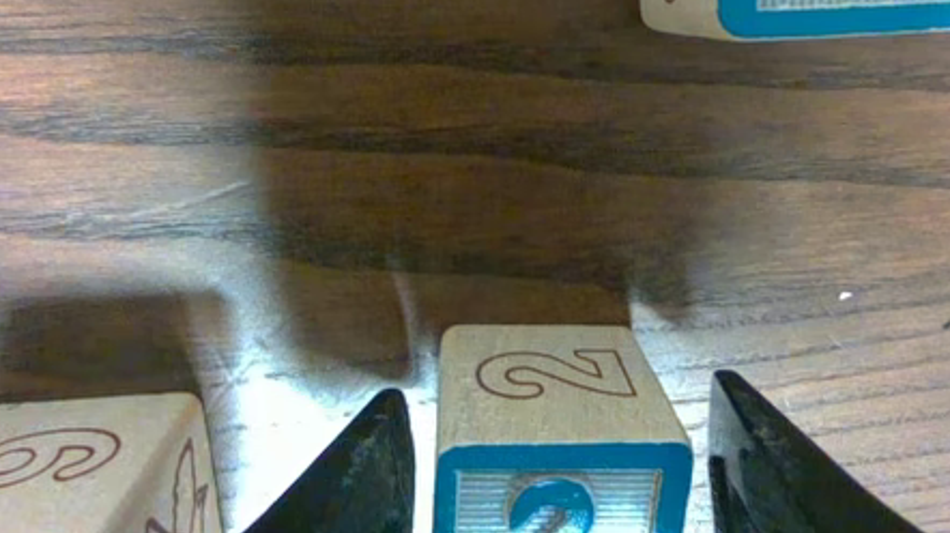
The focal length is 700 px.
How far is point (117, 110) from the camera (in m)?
0.091
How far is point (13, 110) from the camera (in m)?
0.089
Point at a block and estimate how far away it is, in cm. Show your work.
Location: (562, 450)
Edge pixels: (439, 453), (691, 453)
Apparent span = 691 - 439 = 252 px
Actual span: about 2.9 cm
Depth = focal length * actual span / apparent span = 700 * 2.9 / 252 = 8.1 cm
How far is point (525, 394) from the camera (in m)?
0.088
